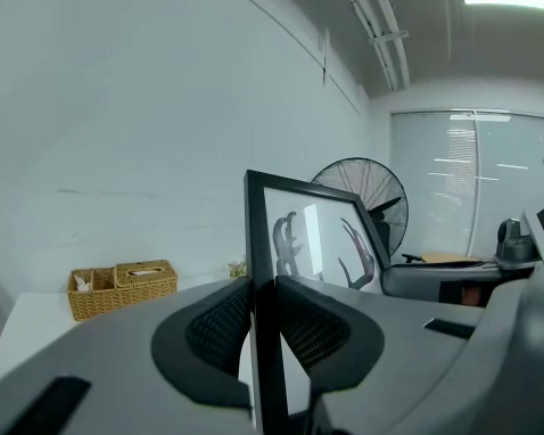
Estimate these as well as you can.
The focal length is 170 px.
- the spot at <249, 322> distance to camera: 10.7 cm
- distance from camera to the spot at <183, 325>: 5.6 cm
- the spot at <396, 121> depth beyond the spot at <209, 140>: 116.2 cm
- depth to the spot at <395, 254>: 181.3 cm
